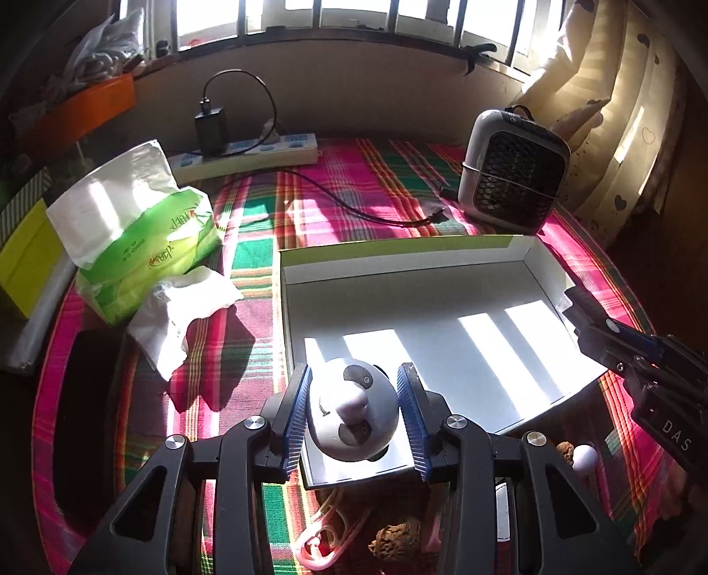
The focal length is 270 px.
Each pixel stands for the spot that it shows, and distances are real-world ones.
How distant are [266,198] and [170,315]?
17.8cm

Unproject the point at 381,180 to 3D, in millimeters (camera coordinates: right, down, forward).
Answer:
(36, -156, 328)

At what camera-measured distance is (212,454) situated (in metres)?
0.066

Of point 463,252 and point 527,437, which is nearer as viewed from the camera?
point 527,437

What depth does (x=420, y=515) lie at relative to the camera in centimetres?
11.4

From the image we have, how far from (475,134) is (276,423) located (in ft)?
0.968

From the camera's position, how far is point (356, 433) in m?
0.095

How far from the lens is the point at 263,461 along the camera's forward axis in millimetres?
66

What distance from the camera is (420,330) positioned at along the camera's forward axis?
0.189 meters

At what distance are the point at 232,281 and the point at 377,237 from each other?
0.135m

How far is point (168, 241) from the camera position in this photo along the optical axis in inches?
7.08

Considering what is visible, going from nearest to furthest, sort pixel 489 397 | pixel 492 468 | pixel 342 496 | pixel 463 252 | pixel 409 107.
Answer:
pixel 492 468 < pixel 342 496 < pixel 489 397 < pixel 463 252 < pixel 409 107

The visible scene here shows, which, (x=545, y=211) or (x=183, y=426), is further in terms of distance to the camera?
(x=545, y=211)

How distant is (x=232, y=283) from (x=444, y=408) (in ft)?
0.600

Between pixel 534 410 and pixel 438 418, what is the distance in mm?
129

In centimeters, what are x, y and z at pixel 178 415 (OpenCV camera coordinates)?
(-11.2, 7.3, 13.8)

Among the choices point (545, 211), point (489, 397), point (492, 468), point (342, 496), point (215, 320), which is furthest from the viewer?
point (545, 211)

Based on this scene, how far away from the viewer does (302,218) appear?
0.260m

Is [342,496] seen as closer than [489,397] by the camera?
Yes

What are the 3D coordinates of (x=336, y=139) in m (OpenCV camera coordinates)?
(-0.031, -0.285, 0.422)

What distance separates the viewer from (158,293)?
0.167 meters

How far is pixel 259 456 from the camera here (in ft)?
0.221

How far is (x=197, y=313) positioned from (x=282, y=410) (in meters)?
0.119
